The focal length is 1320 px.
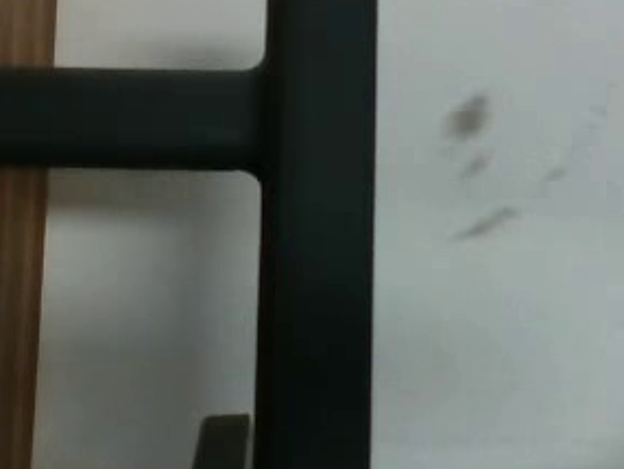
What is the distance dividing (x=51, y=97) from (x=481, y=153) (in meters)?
0.087

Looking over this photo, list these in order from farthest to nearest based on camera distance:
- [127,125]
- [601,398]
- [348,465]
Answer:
[601,398] → [127,125] → [348,465]

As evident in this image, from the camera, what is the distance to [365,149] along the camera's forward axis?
0.541ft

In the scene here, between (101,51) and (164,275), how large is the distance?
43 millimetres

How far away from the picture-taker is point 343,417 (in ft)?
0.508

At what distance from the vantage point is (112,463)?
22.7 centimetres

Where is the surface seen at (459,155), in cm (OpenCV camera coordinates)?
(2.6, -1.4, 23.5)

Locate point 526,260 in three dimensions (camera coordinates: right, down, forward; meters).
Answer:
(0.038, 0.005, 0.231)

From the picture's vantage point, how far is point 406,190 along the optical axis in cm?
23.5

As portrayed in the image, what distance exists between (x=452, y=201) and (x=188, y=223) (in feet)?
0.155

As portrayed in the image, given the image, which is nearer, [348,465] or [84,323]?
[348,465]

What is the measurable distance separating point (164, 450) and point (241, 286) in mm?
31

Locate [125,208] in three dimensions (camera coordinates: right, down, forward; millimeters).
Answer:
(-33, -5, 237)

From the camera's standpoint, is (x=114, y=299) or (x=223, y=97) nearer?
(x=223, y=97)

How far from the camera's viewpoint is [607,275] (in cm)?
22.9

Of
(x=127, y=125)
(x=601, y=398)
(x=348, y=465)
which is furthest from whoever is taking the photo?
(x=601, y=398)

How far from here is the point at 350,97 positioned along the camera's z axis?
0.166 meters

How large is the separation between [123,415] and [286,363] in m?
0.081

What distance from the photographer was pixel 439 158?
0.235 metres

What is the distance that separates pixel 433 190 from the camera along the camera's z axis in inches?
9.22

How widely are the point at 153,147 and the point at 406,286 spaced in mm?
68

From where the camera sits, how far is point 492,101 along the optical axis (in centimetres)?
23.7
